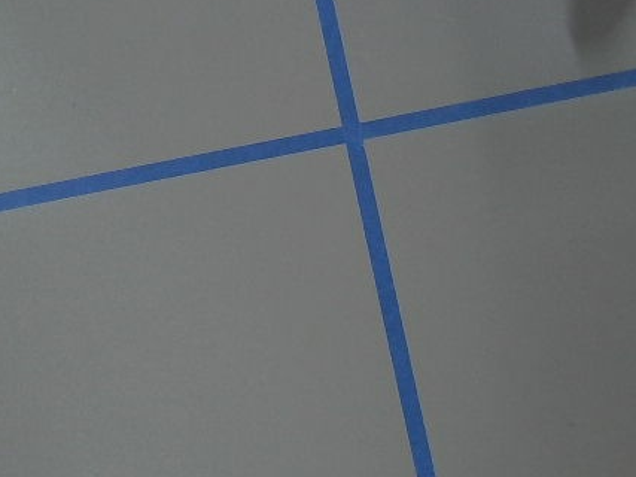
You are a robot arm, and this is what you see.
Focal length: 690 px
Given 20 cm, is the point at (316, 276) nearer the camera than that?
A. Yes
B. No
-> B.
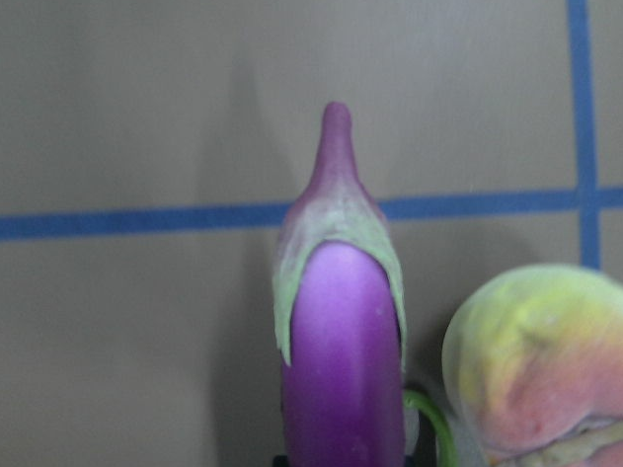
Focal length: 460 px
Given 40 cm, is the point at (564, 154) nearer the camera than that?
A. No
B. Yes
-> B.
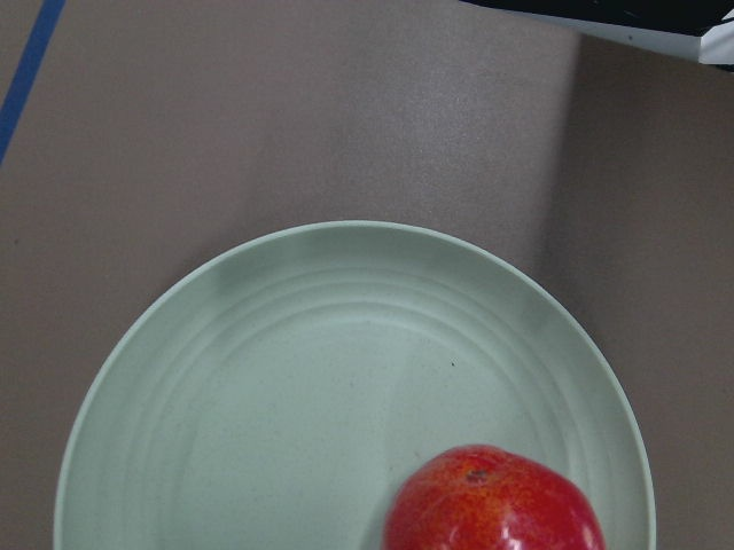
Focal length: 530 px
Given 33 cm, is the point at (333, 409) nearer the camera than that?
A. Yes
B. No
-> A.
